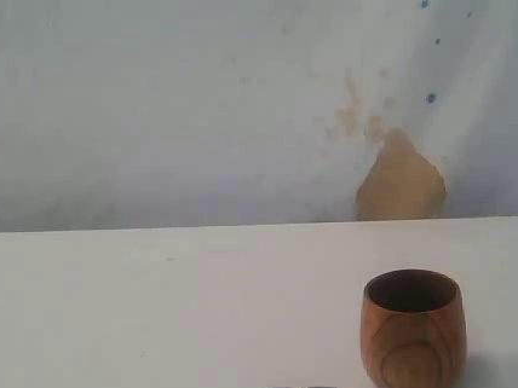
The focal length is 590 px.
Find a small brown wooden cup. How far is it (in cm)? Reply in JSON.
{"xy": [412, 320], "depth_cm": 38.7}
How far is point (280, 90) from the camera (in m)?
0.725
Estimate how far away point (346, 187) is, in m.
0.769
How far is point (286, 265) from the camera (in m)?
0.651
